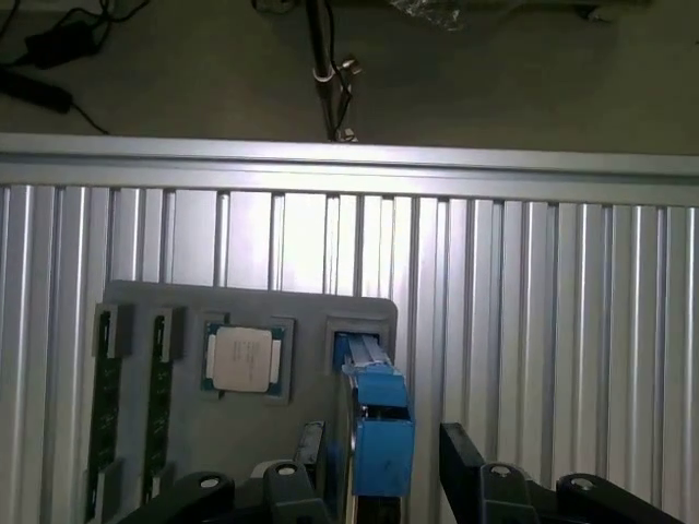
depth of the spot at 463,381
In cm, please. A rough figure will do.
about 31 cm

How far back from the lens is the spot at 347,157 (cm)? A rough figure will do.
about 31 cm

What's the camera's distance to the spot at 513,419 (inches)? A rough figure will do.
about 12 in

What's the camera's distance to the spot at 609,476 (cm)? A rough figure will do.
about 31 cm

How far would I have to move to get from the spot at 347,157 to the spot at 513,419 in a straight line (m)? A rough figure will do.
about 0.22 m

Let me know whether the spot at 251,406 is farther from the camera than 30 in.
no

